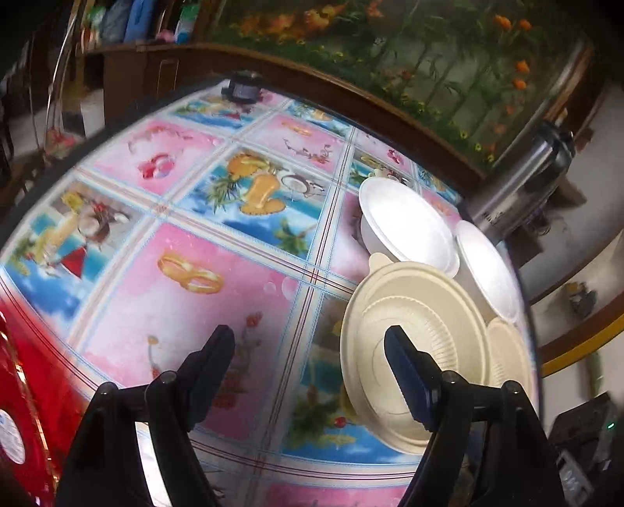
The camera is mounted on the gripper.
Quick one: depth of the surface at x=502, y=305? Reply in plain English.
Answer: The z-distance from the camera to the surface at x=502, y=305 is 24.8 centimeters.
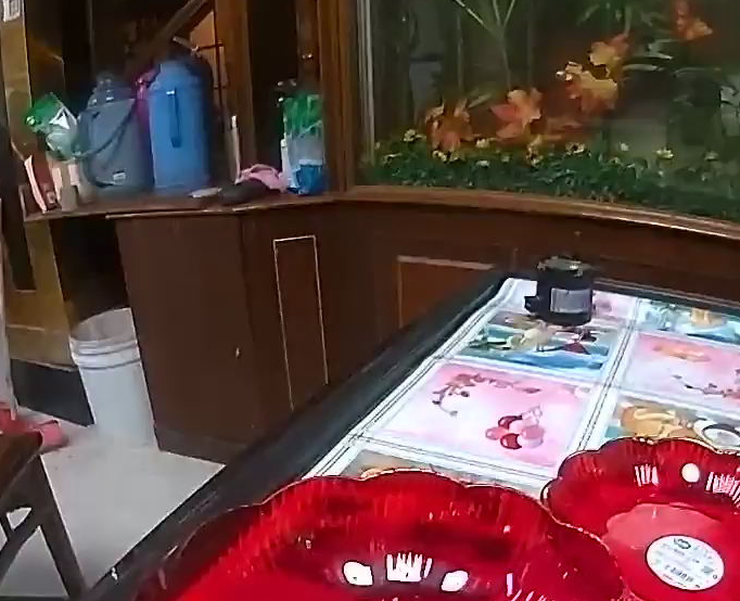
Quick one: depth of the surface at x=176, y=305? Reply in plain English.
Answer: The z-distance from the camera to the surface at x=176, y=305 is 168.7 centimeters.
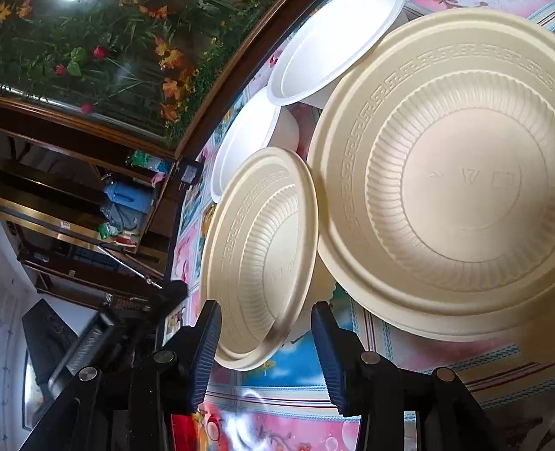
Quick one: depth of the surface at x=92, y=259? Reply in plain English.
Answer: The z-distance from the camera to the surface at x=92, y=259 is 328.6 centimeters.
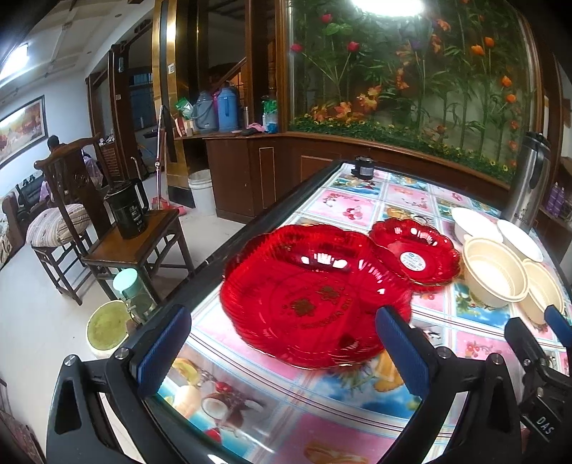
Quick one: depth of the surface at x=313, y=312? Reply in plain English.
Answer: The z-distance from the camera to the surface at x=313, y=312 is 23.8 centimeters.
